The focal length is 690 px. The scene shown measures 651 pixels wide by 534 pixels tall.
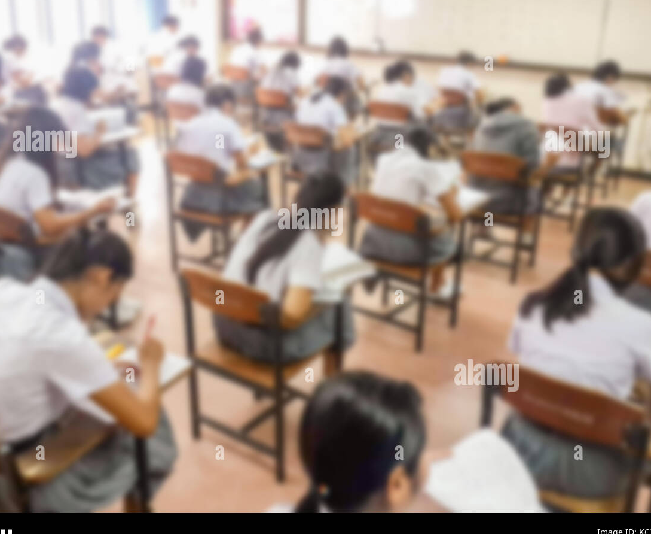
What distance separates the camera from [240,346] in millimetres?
2655

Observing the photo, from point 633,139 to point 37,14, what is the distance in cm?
650

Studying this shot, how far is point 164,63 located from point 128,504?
667 cm

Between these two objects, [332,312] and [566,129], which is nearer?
[332,312]

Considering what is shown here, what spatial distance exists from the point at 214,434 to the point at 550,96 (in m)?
3.89

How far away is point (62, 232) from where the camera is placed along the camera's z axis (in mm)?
3408

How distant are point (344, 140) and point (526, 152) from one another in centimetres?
131

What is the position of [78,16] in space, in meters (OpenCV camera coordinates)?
(-2.96, -2.99, 8.12)

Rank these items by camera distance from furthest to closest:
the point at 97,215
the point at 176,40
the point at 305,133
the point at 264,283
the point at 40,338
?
the point at 176,40 > the point at 305,133 > the point at 97,215 > the point at 264,283 > the point at 40,338

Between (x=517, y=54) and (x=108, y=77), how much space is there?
4.11 m

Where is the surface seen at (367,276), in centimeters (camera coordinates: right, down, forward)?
(17, 4, 276)

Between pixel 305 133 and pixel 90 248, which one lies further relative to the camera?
pixel 305 133

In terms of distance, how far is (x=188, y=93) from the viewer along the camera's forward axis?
18.9 feet

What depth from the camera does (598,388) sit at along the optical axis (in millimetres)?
1942

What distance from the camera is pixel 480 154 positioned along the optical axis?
13.7 feet

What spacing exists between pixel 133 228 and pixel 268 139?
6.25 ft

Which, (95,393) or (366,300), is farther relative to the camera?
(366,300)

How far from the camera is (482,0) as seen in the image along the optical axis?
7051 millimetres

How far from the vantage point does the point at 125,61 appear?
766 centimetres

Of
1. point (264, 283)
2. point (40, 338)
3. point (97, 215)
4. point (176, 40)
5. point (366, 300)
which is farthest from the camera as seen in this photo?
point (176, 40)

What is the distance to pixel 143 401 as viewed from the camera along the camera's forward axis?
6.12ft

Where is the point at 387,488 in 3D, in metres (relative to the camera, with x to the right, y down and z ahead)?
(0.10, 0.36, 1.14)

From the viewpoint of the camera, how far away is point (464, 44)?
7312 mm
